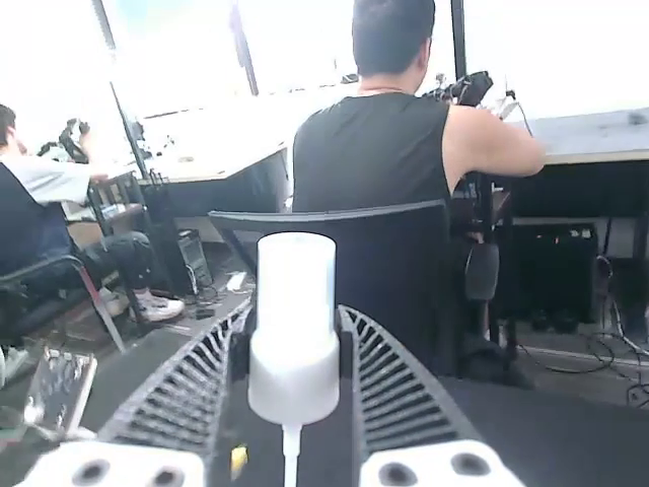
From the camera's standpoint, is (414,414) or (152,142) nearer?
(414,414)

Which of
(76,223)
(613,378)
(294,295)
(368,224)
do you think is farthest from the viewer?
(76,223)

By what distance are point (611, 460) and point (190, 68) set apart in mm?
2816

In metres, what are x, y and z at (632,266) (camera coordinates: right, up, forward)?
(1.188, -0.105, 1.746)

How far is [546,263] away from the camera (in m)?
1.602

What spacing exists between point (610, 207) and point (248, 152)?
5.531 ft

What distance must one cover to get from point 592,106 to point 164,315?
2085mm

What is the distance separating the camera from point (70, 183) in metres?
1.901

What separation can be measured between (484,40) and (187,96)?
5.845 feet

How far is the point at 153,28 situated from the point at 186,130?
24.11 inches

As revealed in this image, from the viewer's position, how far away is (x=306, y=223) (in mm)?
729

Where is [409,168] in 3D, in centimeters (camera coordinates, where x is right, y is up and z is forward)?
(16.6, 12.7, 84.0)

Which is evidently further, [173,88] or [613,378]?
[173,88]

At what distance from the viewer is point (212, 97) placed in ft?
9.078

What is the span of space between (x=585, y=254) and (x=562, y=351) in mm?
332

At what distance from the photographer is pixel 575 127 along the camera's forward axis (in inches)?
60.49

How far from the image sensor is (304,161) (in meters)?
0.940

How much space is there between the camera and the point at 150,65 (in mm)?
2876

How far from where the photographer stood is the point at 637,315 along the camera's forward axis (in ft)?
5.198

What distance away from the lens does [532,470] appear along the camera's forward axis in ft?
1.494

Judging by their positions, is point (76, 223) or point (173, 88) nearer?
point (76, 223)

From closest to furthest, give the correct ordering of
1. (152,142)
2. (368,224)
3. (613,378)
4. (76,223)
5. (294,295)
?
(294,295) → (368,224) → (613,378) → (76,223) → (152,142)

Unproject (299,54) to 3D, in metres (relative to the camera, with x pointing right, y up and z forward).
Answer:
(-0.099, 0.963, 2.409)
